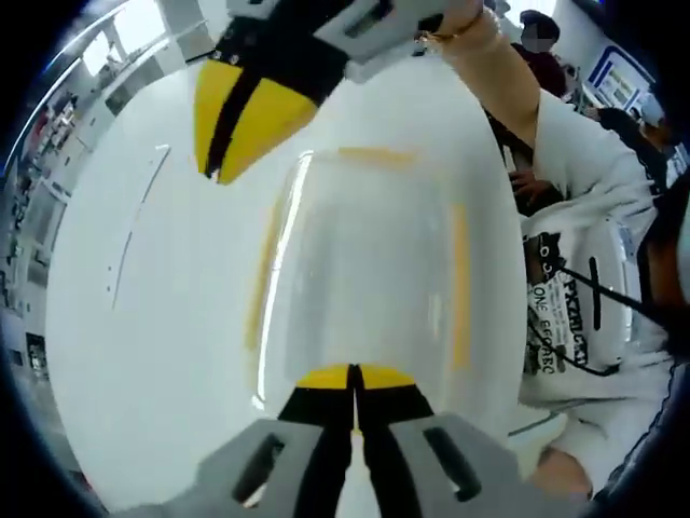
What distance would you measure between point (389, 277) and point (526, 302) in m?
0.17

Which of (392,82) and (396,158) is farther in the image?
(392,82)

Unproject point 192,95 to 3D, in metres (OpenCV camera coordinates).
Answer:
(-0.360, -0.369, 0.319)

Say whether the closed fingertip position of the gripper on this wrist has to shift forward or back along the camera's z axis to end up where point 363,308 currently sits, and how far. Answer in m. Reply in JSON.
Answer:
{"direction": "forward", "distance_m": 0.076}

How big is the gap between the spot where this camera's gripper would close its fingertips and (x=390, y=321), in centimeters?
8.2

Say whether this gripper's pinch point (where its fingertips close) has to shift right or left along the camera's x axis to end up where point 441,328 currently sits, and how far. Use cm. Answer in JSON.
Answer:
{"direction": "right", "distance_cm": 8.8}

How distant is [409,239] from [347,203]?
0.07m

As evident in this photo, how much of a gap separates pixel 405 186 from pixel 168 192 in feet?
1.05

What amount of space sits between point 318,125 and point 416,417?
0.32 meters

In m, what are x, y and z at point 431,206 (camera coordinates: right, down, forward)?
(0.088, -0.056, 0.232)

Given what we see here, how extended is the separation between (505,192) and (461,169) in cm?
6.9

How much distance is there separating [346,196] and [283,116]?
0.569 feet

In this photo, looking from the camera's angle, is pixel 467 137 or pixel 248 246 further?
pixel 467 137

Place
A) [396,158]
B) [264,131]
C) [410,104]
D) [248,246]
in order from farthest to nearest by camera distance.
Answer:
[410,104] → [396,158] → [248,246] → [264,131]

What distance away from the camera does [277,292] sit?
0.664ft

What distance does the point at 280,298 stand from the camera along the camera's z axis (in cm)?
20.1

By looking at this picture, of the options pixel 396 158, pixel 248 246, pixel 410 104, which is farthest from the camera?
pixel 410 104

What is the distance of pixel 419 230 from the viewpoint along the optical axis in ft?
0.73

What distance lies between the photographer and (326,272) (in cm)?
20.9

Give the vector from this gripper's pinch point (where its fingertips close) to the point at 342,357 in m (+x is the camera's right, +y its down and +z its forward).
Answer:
(-0.005, 0.037, 0.062)

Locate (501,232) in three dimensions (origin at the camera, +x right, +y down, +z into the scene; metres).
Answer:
(0.179, -0.030, 0.226)

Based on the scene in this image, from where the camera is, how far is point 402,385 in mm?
78

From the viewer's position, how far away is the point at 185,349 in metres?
0.18

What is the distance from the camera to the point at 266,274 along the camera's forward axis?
0.21 meters

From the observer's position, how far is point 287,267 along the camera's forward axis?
0.21 metres

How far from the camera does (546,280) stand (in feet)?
0.73

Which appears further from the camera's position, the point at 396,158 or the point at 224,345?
the point at 396,158
